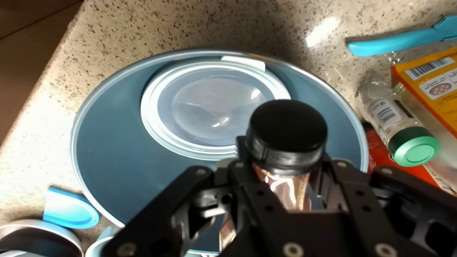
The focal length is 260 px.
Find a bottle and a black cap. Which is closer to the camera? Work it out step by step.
Bottle: pixel (411, 144), depth: about 25.0 cm
Black cap: pixel (286, 134), depth: about 13.6 cm
Compare the depths: 13.6 < 25.0
Closer: black cap
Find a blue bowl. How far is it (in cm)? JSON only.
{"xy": [126, 167], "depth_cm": 30.1}
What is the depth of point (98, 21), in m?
0.295
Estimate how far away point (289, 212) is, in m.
0.097
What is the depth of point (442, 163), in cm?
26.2
